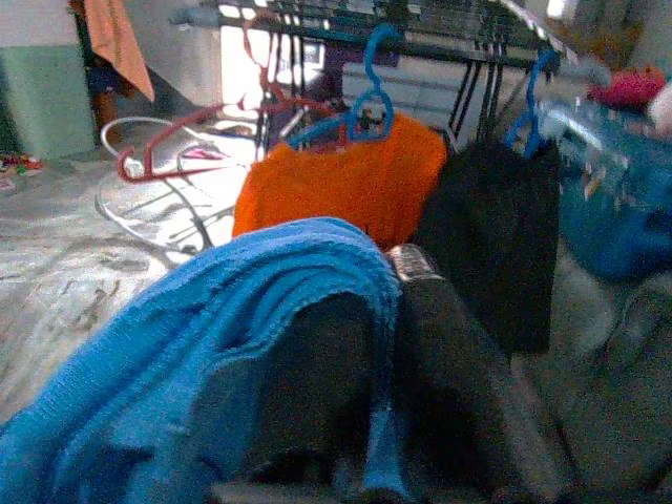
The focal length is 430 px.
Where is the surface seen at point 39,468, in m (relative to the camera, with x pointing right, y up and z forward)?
(-0.055, -0.041, 0.078)

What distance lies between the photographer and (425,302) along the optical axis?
69mm

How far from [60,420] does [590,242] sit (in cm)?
100.6

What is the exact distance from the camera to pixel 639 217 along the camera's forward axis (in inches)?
30.79

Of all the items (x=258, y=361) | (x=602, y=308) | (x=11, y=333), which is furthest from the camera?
(x=11, y=333)

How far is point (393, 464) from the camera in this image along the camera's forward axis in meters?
0.070

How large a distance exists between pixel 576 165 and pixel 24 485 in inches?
42.68

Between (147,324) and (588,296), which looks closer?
(147,324)

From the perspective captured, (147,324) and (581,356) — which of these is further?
(581,356)

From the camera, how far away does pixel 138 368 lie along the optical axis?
7.9cm

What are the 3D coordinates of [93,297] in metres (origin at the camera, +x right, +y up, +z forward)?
(-0.683, -0.139, 1.190)

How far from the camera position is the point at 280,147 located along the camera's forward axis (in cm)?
45.8

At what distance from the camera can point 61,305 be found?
1.150 meters

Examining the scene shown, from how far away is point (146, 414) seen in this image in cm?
7.9

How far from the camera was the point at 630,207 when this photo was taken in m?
0.793

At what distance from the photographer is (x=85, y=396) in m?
0.080

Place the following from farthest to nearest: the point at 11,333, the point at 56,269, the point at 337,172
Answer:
the point at 56,269 → the point at 11,333 → the point at 337,172

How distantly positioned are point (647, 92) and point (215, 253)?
128.4 centimetres

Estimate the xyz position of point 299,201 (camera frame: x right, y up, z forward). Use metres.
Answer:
(-0.044, 0.055, 0.499)

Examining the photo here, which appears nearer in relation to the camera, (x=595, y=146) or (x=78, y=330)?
(x=595, y=146)

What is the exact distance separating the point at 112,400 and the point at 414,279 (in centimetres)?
6.1

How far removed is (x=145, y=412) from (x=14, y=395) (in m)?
1.106

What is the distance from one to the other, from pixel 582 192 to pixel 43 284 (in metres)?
1.423
